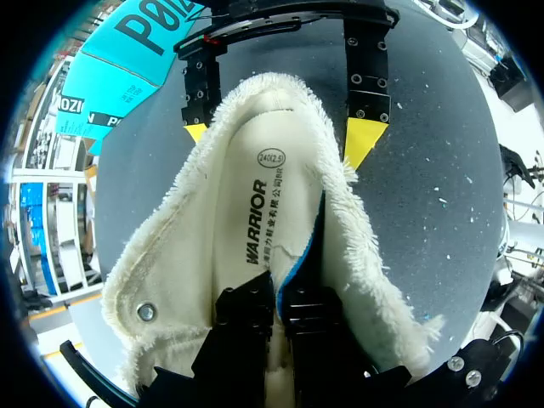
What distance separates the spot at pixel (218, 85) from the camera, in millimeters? 94 millimeters
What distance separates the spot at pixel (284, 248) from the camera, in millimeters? 94 millimeters
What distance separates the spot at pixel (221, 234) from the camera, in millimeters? 97 millimeters
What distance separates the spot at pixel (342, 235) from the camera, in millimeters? 72 millimeters
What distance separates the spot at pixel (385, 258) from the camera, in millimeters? 103 millimeters
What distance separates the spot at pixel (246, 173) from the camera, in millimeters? 99 millimeters
